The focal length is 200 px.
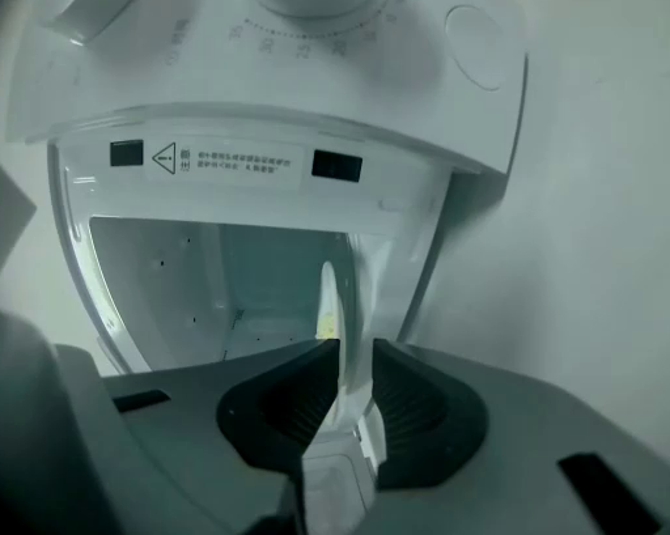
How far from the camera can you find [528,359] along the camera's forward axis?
0.202 feet

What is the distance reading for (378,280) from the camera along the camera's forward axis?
0.410 ft

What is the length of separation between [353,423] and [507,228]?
0.291 meters

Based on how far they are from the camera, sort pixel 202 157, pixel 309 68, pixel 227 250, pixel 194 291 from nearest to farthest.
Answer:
pixel 309 68 < pixel 202 157 < pixel 194 291 < pixel 227 250

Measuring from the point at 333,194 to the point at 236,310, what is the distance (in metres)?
0.408

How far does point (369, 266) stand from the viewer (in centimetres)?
13.7

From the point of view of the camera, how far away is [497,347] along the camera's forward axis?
78 millimetres

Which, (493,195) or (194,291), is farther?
(194,291)

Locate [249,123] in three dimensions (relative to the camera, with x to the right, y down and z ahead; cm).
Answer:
(-3.6, -5.6, 6.5)

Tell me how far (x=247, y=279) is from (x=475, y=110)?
41.3 cm

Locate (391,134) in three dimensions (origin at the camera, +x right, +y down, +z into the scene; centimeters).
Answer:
(2.0, -4.9, 6.1)

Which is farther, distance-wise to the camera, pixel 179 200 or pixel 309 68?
pixel 179 200

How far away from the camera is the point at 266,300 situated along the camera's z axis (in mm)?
412

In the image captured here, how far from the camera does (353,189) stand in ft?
0.291

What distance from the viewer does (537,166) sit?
0.053 metres

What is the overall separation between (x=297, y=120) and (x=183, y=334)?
1.048ft

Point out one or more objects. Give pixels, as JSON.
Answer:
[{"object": "white plate", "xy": [330, 304]}]

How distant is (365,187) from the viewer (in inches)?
3.50
